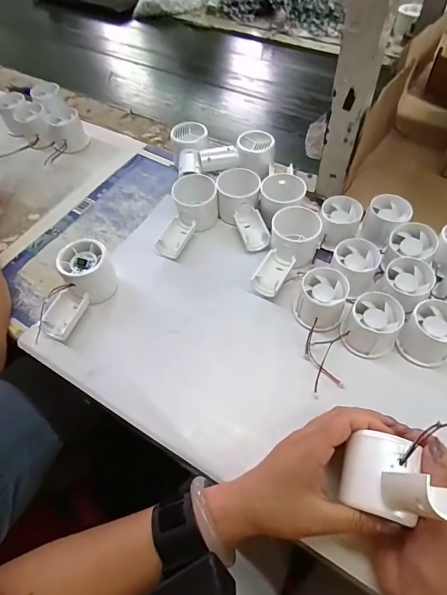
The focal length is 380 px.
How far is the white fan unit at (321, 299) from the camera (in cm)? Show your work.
Endpoints: (330, 267), (309, 329)
Physical span ≈ 7.4 cm
Apparent span = √((330 - 309)² + (329 - 267)²) = 65 px
Depth = focal length × physical span / apparent span = 380 × 7.4 / 65 = 43.3 cm
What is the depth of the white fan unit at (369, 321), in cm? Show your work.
Endpoints: (388, 294), (357, 355)
Physical span ≈ 7.4 cm
Apparent span = √((388 - 357)² + (355 - 294)²) = 68 px
Depth = focal length × physical span / apparent span = 380 × 7.4 / 68 = 41.4 cm
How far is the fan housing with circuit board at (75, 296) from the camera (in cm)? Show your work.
Endpoints: (93, 239), (63, 342)
Physical span ≈ 12.7 cm
Apparent span = √((93 - 63)² + (342 - 239)²) = 107 px
Depth = focal length × physical span / apparent span = 380 × 12.7 / 107 = 45.1 cm
